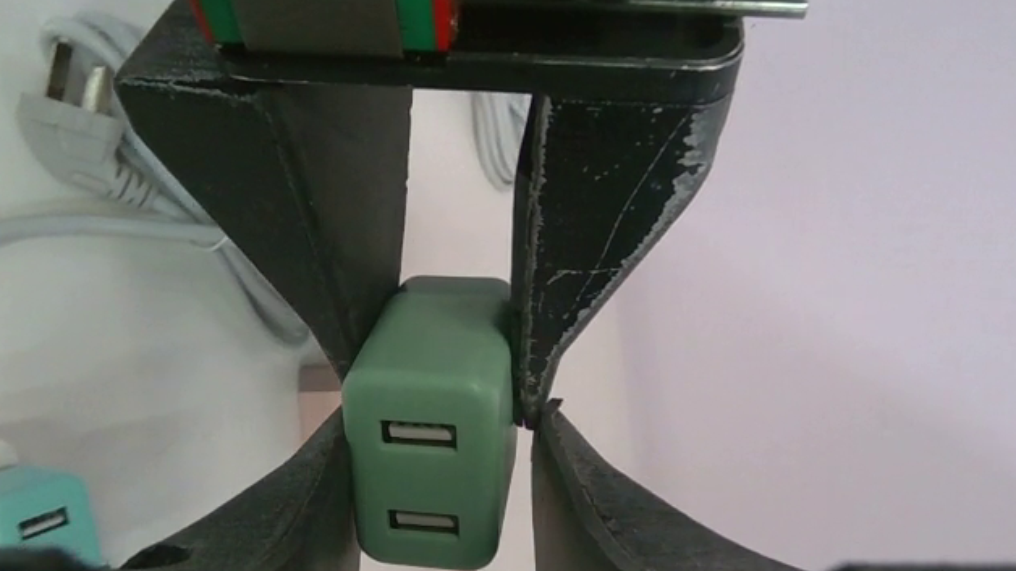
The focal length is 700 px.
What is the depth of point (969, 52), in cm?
53.3
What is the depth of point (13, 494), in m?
0.180
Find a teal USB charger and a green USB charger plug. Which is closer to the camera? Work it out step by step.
Teal USB charger: pixel (15, 507), depth: about 17.9 cm
Green USB charger plug: pixel (429, 377), depth: about 11.2 cm
Depths: 11.2 < 17.9
Closer: green USB charger plug
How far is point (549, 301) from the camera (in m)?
0.106
